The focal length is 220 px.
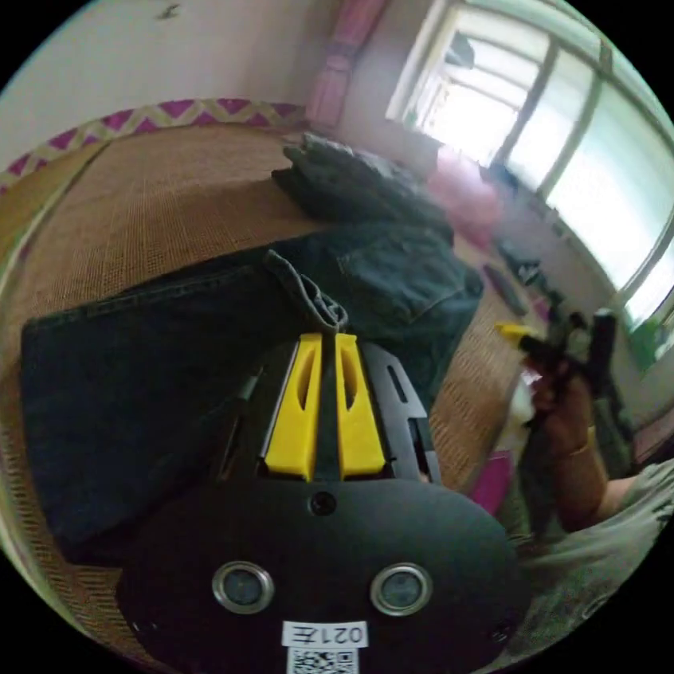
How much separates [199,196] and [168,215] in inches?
4.97

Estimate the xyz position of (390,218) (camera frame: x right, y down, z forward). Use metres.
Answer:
(0.154, -0.334, 0.575)

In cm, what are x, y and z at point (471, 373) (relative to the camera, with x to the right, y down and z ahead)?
(27.3, 7.4, 40.7)

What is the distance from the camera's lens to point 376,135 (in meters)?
1.395

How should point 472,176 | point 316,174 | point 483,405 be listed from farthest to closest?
point 472,176, point 316,174, point 483,405

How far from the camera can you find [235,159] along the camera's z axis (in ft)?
2.320

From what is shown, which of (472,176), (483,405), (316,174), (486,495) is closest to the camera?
(486,495)

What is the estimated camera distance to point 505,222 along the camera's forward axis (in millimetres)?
1122

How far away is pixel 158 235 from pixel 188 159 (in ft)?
2.060

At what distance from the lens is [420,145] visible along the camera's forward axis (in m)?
1.260

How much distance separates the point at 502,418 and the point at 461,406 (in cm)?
11.6

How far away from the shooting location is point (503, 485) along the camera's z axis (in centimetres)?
27.4

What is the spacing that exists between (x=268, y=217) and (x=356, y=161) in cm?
27.4

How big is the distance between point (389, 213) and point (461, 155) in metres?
0.870

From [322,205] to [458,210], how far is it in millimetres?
916

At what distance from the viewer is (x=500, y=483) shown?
275 millimetres

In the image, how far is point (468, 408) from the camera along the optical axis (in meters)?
0.353

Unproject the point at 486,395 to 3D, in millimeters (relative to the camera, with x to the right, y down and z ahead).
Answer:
(299, 117, 383)

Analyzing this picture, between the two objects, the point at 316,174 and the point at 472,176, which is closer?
the point at 316,174

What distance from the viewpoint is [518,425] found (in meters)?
0.361

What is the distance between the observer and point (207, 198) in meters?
0.480

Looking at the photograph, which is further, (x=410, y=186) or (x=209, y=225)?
(x=410, y=186)

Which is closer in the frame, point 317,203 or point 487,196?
point 317,203
